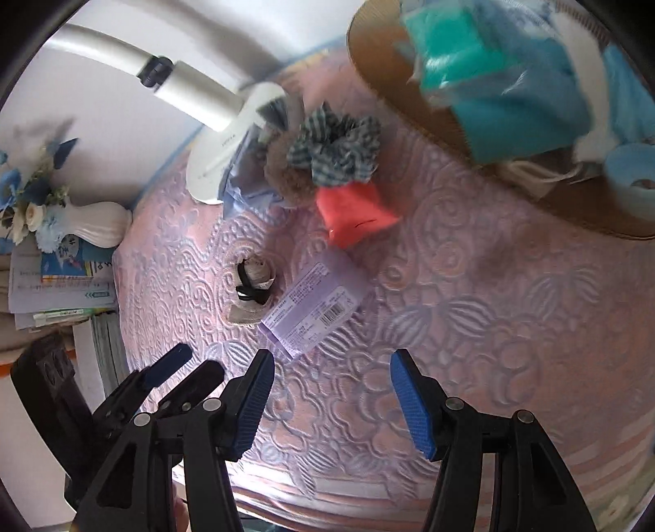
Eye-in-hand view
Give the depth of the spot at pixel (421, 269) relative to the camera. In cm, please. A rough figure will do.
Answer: 15 cm
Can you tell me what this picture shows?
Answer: Black gripper jaws reach over a pink, embossed-patterned surface holding scrunchies, a red item and a barcoded packet, with a tray of blue and teal things at the upper right.
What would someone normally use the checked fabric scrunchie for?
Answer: It is used to tie back hair.
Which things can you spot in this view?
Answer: Scrunchies, lilac packet, red item, white stand, vase with flowers, tray, gripper jaws
